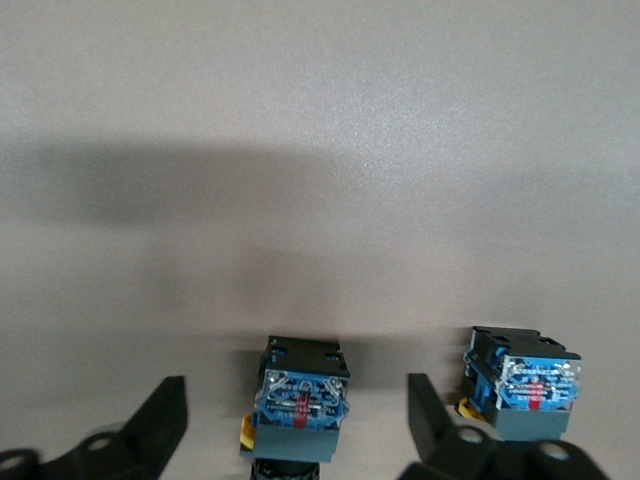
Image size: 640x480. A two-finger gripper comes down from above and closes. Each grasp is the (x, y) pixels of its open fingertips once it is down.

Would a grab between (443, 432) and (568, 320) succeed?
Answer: Yes

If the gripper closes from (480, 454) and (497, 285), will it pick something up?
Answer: Yes

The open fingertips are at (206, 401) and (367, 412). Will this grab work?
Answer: Yes

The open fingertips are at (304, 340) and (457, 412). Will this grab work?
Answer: No

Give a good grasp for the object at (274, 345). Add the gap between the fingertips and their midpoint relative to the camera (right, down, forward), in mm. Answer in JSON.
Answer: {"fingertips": [[216, 389], [367, 380]], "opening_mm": 64, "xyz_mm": [-12, 61, 164]}

